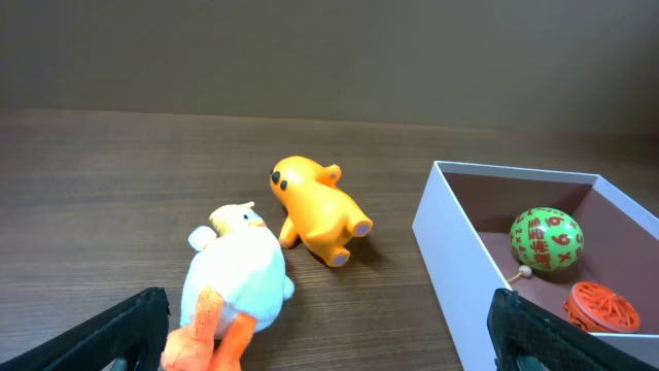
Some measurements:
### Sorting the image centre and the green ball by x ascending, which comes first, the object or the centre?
the centre

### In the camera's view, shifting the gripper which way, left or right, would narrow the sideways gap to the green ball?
right

